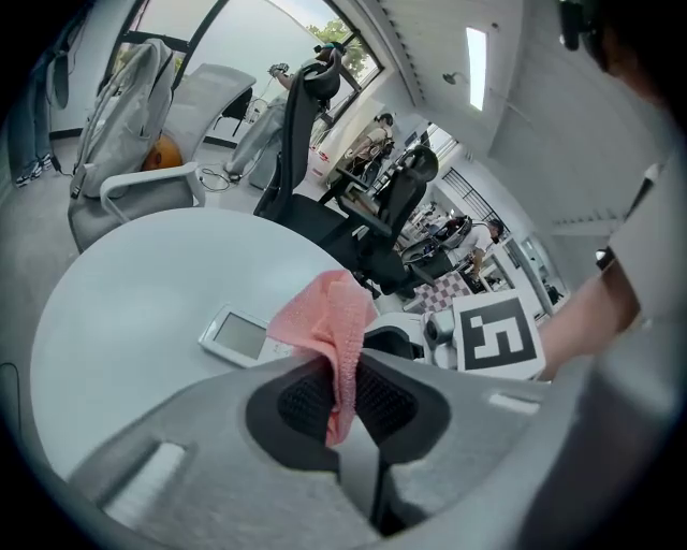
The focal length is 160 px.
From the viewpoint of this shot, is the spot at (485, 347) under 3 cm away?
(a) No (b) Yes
a
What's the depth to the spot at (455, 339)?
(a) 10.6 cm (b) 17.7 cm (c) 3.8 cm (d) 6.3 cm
a
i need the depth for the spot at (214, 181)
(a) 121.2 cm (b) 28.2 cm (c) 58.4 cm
a
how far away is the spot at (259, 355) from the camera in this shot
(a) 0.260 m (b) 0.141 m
b
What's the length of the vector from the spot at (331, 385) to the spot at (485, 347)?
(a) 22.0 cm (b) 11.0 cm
b
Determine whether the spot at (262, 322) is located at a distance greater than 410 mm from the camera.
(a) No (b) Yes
a
